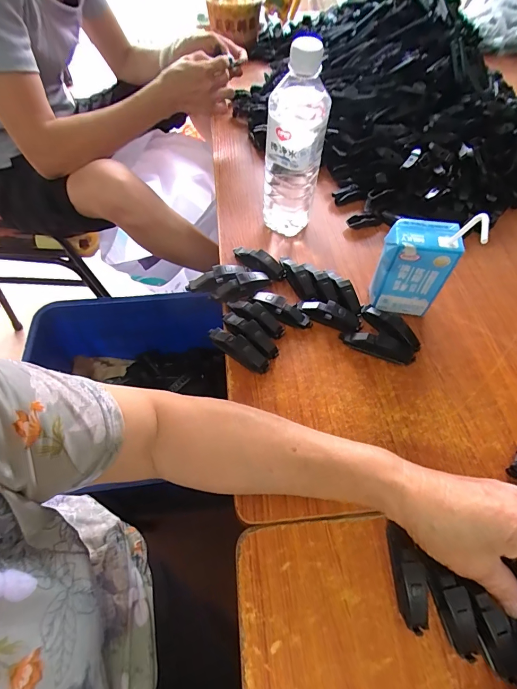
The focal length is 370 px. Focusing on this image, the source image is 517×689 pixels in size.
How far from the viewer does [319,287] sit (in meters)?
0.456

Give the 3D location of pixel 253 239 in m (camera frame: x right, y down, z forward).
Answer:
(-0.006, -0.148, 0.526)

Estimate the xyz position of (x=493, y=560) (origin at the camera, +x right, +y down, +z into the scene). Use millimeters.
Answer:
(165, 151, 261)

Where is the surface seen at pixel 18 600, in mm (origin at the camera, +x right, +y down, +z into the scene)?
(-131, 140, 204)

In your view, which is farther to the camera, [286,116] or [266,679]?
[286,116]

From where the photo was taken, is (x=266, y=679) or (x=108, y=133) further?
(x=108, y=133)

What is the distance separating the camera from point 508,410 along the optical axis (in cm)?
38.9

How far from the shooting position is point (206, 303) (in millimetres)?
879

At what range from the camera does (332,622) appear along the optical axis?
0.286 meters

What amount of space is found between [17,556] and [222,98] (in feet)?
2.326

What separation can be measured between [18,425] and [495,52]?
1.273 m

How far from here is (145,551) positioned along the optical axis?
1.313 ft

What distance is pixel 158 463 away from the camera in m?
0.316

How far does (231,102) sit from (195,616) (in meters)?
0.817

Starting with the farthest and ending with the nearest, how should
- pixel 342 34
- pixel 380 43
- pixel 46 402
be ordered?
pixel 342 34
pixel 380 43
pixel 46 402

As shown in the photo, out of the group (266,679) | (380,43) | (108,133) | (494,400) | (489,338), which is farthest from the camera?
(380,43)

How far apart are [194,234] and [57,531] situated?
0.496 m

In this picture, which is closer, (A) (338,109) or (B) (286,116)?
(B) (286,116)

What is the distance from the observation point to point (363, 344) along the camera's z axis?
16.49 inches

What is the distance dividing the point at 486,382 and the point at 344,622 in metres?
0.279

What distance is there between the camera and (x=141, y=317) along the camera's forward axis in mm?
892

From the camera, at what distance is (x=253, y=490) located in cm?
31.5

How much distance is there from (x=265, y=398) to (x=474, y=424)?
21.3cm
